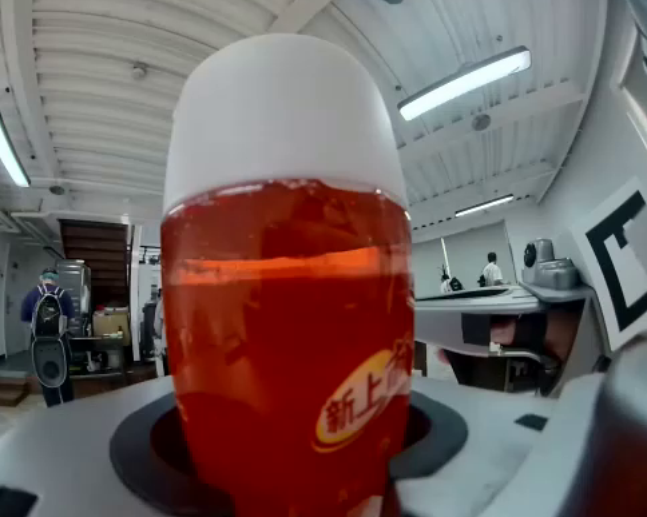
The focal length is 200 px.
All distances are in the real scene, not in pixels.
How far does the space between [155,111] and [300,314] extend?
2.275 m

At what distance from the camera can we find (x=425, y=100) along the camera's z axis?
130.4 centimetres

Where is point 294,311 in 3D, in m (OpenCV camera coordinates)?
(-0.006, 0.012, 0.043)

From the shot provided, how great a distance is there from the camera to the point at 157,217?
103.97 inches

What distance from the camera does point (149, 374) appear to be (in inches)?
82.70

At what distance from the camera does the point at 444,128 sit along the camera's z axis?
202.3 centimetres

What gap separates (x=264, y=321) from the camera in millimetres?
41

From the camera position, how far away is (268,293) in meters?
0.042

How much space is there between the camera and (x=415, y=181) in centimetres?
320.3

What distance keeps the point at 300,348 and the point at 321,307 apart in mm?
10

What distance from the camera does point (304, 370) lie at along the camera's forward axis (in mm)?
42

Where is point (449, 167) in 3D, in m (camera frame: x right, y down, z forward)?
(2.018, -1.429, 2.879)

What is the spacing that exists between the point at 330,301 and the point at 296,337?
0.44 inches

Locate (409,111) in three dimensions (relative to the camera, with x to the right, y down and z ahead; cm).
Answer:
(73.1, -119.0, 142.5)

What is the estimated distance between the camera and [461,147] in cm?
240.9
